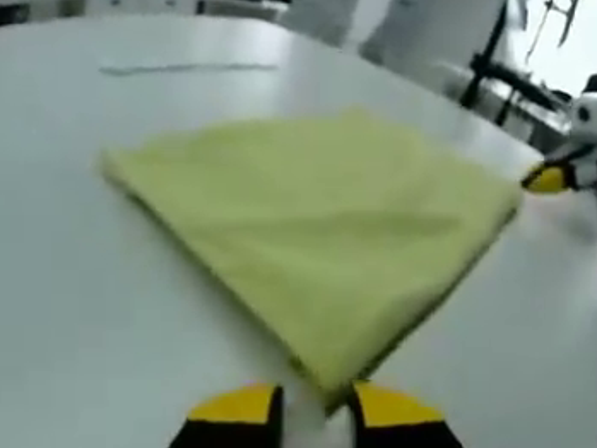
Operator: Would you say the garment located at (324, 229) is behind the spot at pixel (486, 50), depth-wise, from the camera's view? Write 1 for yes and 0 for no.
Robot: 0
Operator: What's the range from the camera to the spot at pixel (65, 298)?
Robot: 13.5 centimetres
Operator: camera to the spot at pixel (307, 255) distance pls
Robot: 17.8 centimetres
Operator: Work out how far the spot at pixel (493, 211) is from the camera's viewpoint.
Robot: 31.5 centimetres
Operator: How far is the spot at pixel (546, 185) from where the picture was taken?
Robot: 34.5 centimetres
